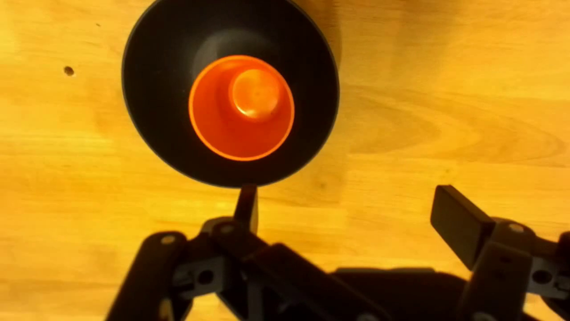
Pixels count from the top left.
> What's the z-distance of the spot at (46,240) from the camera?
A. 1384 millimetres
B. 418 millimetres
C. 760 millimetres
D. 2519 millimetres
B. 418 millimetres
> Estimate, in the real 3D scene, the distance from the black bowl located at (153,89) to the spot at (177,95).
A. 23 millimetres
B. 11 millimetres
A. 23 millimetres
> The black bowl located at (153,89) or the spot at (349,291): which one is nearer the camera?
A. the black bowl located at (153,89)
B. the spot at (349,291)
B. the spot at (349,291)
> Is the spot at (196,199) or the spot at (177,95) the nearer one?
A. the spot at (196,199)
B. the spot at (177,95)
B. the spot at (177,95)
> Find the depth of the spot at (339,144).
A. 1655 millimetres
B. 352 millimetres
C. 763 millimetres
B. 352 millimetres
